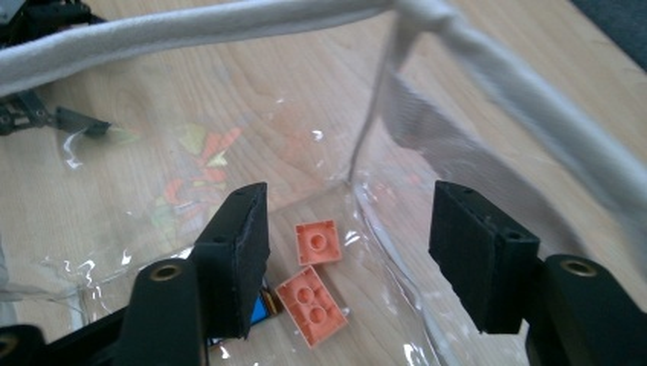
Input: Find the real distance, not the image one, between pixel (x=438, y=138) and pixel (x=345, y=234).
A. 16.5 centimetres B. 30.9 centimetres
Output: A
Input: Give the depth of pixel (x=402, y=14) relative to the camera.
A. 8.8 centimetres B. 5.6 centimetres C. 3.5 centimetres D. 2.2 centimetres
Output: A
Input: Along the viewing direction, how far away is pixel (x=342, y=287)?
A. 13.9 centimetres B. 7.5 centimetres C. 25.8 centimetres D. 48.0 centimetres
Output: C
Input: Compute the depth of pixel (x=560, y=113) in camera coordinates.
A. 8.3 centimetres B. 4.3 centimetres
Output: A
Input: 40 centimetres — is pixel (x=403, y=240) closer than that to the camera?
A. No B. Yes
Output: B
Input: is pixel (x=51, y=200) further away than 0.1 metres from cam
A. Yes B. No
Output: A
